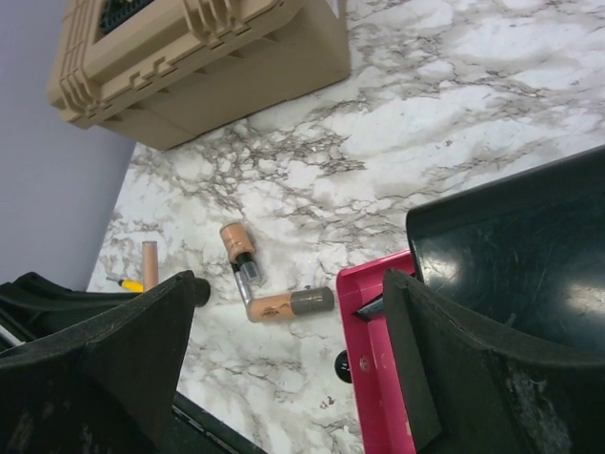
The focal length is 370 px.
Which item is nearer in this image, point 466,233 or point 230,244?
point 466,233

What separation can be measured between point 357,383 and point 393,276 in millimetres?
214

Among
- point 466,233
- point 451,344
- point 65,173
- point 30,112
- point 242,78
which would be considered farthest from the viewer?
point 65,173

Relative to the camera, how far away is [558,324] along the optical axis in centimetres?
18.4

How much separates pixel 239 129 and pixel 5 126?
0.424 meters

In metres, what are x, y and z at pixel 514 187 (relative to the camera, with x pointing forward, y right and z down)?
(0.217, 0.124, -0.023)

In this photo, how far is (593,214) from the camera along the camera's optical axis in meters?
0.188

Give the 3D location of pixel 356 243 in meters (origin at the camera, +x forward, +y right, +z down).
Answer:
(0.463, 0.067, 0.021)

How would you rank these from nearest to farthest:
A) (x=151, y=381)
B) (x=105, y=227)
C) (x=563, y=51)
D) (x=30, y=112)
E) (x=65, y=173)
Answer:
(x=151, y=381) < (x=563, y=51) < (x=30, y=112) < (x=65, y=173) < (x=105, y=227)

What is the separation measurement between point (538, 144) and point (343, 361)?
29.4 centimetres

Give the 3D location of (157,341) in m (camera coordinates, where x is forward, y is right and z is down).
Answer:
(0.110, -0.043, 0.034)

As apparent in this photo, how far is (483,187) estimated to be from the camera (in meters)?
0.234

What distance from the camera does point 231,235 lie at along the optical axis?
535mm

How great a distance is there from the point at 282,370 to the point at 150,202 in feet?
1.411

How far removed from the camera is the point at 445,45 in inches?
18.27

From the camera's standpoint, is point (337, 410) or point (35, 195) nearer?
point (337, 410)

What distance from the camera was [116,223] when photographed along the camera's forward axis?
2.516 feet

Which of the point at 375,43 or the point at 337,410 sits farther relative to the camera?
the point at 375,43

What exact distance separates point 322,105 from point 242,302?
12.19 inches

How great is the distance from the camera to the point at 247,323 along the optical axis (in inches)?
20.60

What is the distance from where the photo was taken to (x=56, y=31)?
0.700 metres

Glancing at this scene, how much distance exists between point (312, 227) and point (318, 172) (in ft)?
0.260

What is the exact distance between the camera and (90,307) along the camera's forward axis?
319 mm
